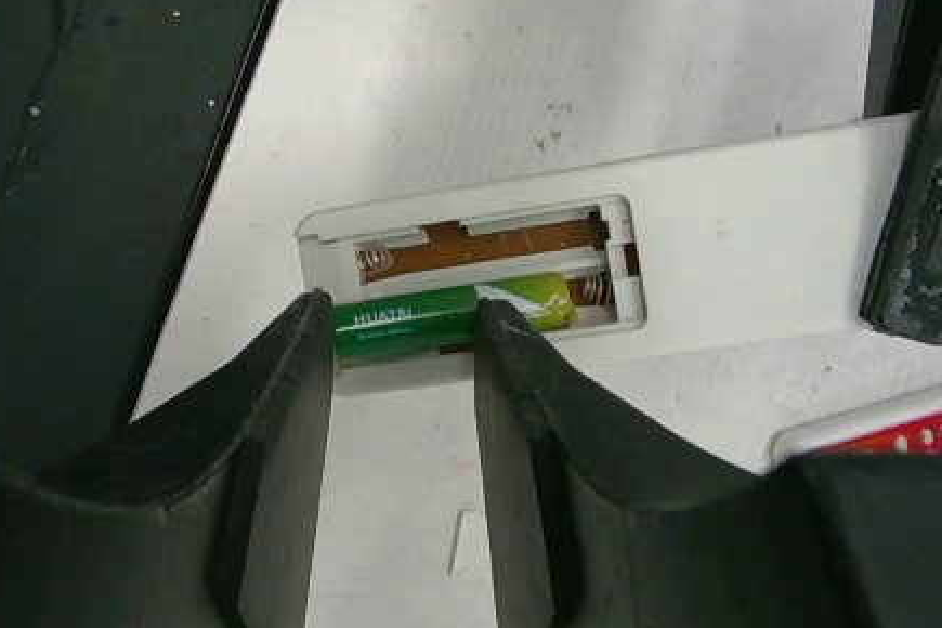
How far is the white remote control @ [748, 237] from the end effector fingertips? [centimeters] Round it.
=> 6 cm
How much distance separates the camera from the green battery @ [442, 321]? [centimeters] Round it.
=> 15 cm
